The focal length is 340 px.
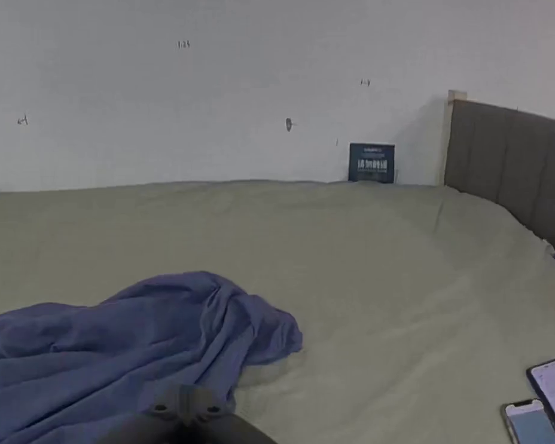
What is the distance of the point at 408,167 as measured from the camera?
1.25 m

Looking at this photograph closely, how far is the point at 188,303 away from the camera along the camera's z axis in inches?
14.47

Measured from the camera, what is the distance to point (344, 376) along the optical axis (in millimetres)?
370

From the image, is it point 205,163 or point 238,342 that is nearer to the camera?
point 238,342

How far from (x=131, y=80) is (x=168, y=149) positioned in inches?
10.81

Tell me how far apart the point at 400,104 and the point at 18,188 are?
1.50m

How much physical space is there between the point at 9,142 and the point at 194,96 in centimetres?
75.2

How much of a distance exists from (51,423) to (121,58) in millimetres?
1104

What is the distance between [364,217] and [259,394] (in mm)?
575

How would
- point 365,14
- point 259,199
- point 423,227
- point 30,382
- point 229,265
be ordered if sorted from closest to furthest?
point 30,382 < point 229,265 < point 423,227 < point 259,199 < point 365,14

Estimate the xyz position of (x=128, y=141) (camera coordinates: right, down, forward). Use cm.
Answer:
(-50.4, -28.9, 108.0)

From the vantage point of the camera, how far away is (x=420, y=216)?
2.756 feet

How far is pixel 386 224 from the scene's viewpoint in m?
0.78

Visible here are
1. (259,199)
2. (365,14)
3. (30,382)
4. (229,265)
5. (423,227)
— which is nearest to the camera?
(30,382)

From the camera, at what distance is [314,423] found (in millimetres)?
308

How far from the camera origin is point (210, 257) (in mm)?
605

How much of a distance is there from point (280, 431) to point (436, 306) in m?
0.32

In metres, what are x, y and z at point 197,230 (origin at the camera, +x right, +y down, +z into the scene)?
(-0.172, 0.019, 0.717)

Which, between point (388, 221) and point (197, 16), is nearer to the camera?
point (388, 221)

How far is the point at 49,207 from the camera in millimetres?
842

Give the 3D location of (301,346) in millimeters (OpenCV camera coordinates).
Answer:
(35, 154, 409)

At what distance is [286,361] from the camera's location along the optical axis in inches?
15.18
